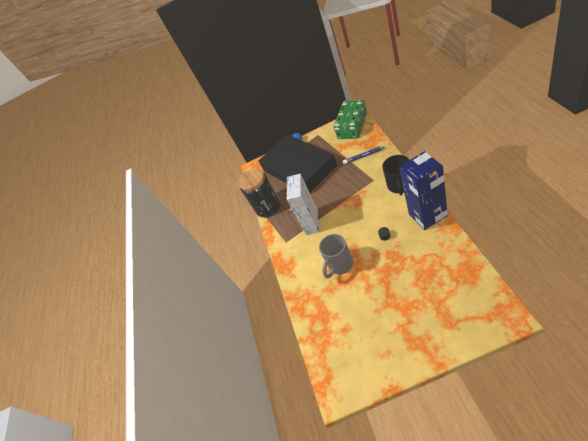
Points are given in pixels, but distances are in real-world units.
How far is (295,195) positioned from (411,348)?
0.47 meters

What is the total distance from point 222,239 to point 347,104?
122.7 centimetres

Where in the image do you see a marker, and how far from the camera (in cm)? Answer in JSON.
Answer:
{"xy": [363, 154], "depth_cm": 132.4}

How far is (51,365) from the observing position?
7.319 ft

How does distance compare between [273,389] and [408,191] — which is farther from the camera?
[273,389]

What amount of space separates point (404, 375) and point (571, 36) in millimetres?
1827

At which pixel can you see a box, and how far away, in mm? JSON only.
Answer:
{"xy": [424, 189], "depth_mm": 980}

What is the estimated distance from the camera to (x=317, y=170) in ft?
4.25

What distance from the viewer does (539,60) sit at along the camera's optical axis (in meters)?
2.38

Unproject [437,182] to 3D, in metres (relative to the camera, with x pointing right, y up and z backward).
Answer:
(0.345, 0.091, -0.984)

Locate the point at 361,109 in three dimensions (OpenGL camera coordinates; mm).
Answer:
(234, 381, -1410)

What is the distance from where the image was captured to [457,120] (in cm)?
231.7

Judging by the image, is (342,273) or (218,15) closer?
(342,273)

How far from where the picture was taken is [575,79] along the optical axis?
1.95 meters

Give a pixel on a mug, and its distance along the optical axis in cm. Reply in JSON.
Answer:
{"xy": [337, 261], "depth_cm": 104.8}

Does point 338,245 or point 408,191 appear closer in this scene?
point 408,191

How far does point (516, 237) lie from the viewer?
1.77 m

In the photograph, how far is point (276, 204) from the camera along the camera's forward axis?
4.264 feet

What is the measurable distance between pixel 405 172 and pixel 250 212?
5.074 ft

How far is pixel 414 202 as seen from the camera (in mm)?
1034

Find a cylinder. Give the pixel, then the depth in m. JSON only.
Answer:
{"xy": [384, 234], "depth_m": 1.101}
